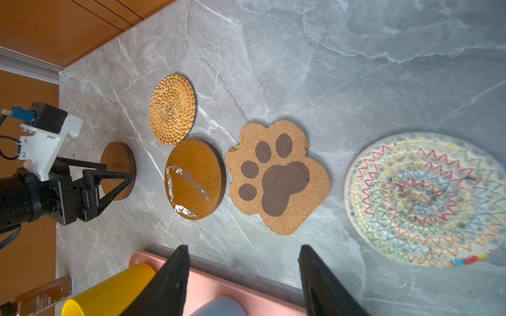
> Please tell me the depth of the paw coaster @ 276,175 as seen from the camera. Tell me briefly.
The estimated depth of the paw coaster @ 276,175 from the camera is 203 mm.
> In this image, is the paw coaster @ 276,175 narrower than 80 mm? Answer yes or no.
no
